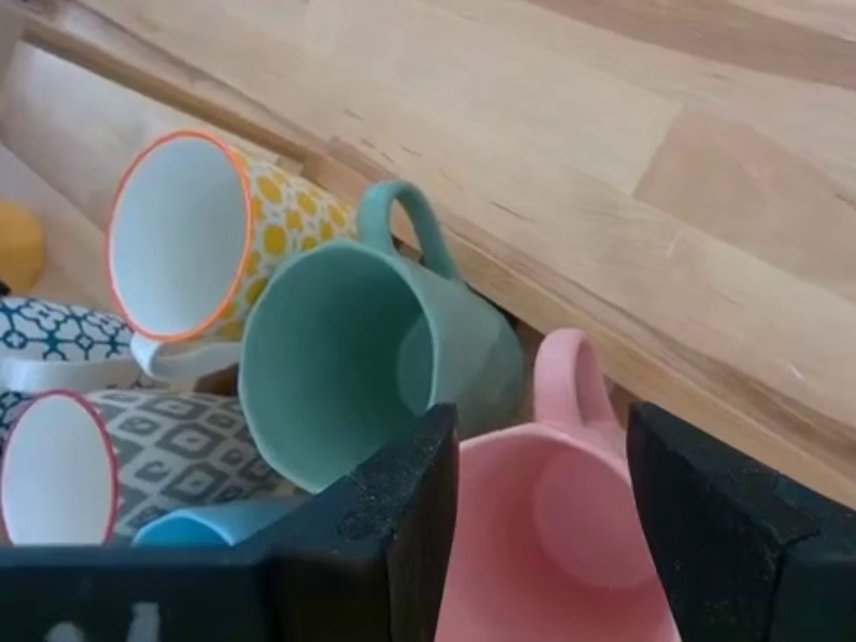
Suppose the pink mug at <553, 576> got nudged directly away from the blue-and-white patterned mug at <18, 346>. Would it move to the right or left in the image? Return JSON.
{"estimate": "right"}
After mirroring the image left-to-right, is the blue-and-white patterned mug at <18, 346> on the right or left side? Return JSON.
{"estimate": "right"}
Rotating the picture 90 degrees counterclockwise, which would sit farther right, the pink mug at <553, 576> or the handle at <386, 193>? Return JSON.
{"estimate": "the pink mug"}
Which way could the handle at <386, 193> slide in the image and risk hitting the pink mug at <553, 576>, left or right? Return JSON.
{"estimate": "right"}
